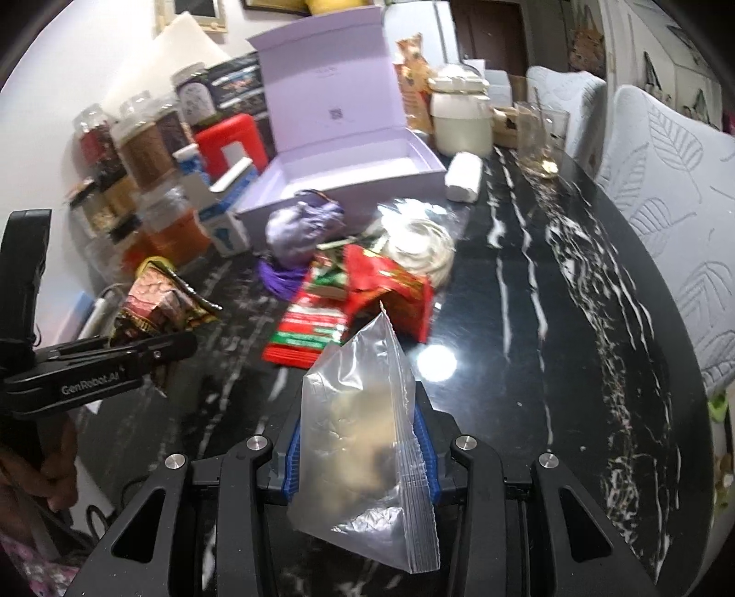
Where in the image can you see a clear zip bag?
(363, 436)

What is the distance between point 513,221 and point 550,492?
0.282 metres

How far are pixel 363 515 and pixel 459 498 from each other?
0.030 metres

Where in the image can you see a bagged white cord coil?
(423,241)

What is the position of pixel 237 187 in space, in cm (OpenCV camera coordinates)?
(-15.1, -15.3, 29.5)

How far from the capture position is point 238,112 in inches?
14.20

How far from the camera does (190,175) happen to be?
234 millimetres

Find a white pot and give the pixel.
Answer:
(460, 115)

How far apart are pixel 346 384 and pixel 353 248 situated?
0.357 ft

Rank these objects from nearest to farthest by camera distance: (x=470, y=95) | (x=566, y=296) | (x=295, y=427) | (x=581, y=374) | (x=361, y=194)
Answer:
(x=295, y=427)
(x=581, y=374)
(x=566, y=296)
(x=361, y=194)
(x=470, y=95)

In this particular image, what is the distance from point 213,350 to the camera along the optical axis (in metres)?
0.224

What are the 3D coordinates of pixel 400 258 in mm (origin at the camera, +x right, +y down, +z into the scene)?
(31, -44, 219)

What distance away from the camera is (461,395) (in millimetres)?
159

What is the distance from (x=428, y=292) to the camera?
0.634 feet

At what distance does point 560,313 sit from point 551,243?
94mm

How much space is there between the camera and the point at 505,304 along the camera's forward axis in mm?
196

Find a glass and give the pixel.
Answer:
[538,138]

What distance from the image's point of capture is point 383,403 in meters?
0.098

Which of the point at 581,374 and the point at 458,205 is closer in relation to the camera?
the point at 581,374

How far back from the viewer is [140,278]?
0.160 meters

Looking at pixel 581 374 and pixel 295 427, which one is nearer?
pixel 295 427
